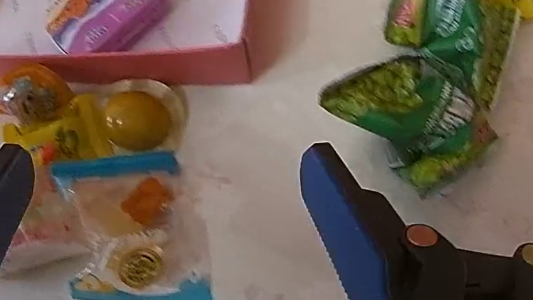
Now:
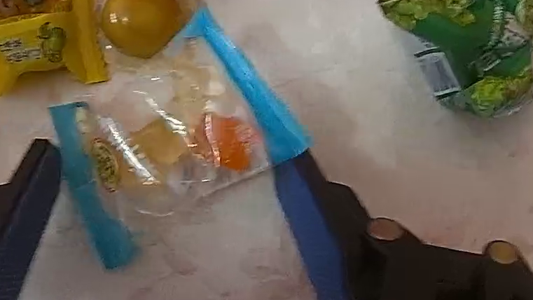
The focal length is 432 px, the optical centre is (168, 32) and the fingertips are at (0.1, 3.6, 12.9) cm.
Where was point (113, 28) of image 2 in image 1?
[110, 131]
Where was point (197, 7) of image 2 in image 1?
[180, 105]
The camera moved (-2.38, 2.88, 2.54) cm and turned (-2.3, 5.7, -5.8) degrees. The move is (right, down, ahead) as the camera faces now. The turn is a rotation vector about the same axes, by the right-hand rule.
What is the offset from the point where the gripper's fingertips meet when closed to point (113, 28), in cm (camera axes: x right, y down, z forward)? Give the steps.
Match in image 1: (110, 131)
Lens distortion: small
With the camera's turn undone = (110, 131) rotated by (2.3, -5.7, 5.8) degrees = (57, 106)
Shift in y = 106 - 28 = 78 px
Pixels from centre = 106 - 32 = 74 px
Depth = (focal length * move down - pixels from centre * move ahead) / shift = (432 * 2.88 - 74 * 2.54) / 78 = (1244.16 - 187.96) / 78 = 1056.2 / 78 = 13.5 cm
Right of the camera = (x - centre x) * depth / focal length = (113 - 168) * 13.5 / 432 = -1.7 cm
Down from the camera = (y - centre y) * depth / focal length = (28 - 32) * 13.5 / 432 = -0.1 cm
Offset = (right, down, depth) - fingertips = (-1.7, -0.1, 13.5) - (0.1, 3.6, 12.9) = (-1.8, -3.7, 0.6) cm
Between the fingers? no
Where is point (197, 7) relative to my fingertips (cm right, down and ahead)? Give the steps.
Match in image 1: (180, 105)
Lens distortion: small
With the camera's turn undone = (180, 105) rotated by (2.3, -5.7, 5.8) degrees = (131, 86)
Shift in y = 86 - 7 = 79 px
Pixels from centre = 86 - 32 = 54 px
Depth = (focal length * move down - pixels from centre * move ahead) / shift = (432 * 2.88 - 54 * 2.54) / 79 = (1244.16 - 137.16) / 79 = 1107 / 79 = 14.0 cm
Right of the camera = (x - centre x) * depth / focal length = (197 - 168) * 14.0 / 432 = 0.9 cm
Down from the camera = (y - centre y) * depth / focal length = (7 - 32) * 14.0 / 432 = -0.8 cm
Offset = (right, down, depth) - fingertips = (0.9, -0.8, 14.0) - (0.1, 3.6, 12.9) = (0.8, -4.4, 1.1) cm
Between the fingers? no
